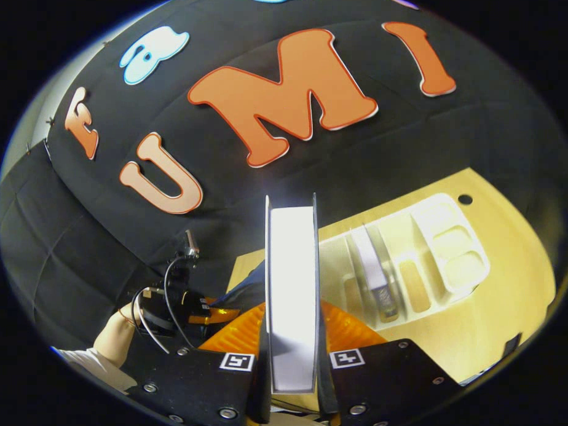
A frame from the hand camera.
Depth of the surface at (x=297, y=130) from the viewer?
~0.438 m
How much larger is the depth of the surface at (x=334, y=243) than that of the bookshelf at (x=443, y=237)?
~0.156 m
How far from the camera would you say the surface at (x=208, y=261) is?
~0.780 m
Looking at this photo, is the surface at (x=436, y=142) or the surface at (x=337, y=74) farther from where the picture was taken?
The surface at (x=436, y=142)
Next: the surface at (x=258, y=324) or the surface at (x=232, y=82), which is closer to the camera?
The surface at (x=258, y=324)
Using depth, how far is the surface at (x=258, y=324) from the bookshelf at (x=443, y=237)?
~0.411 m
